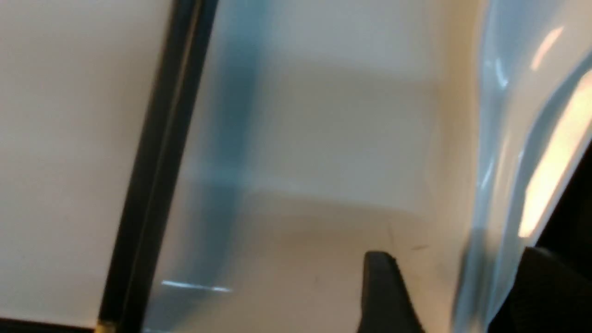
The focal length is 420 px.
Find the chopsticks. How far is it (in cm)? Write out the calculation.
Location: (153, 185)
Endpoints: (135, 161), (178, 171)
Size in the image = √((178 - 135)² + (171 - 161)²) = 44 px
Actual size ≈ 1.4 cm
Depth = focal length × actual size / size in the image = 420 × 1.4 / 44 = 13.4 cm
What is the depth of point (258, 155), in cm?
13.7
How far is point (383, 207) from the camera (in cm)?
14.6
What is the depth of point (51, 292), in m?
0.148
